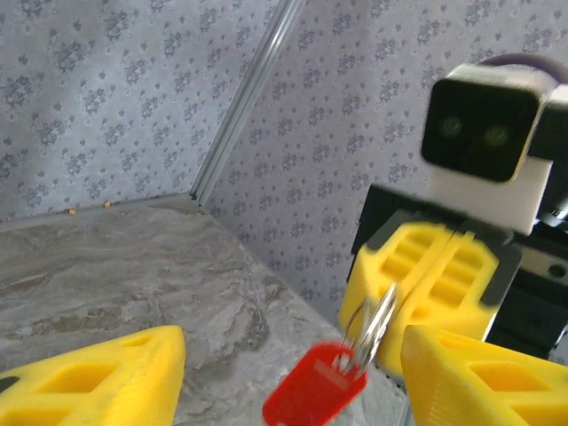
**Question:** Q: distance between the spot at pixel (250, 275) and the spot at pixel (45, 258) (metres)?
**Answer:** 0.398

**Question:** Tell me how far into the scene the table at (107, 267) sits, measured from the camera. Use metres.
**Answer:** 0.614

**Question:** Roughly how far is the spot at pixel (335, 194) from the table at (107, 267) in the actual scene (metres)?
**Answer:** 0.505

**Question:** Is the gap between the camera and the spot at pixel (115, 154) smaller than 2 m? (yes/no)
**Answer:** yes

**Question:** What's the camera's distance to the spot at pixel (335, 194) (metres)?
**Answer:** 0.835

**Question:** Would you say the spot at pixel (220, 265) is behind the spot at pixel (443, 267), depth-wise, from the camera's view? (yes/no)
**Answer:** yes

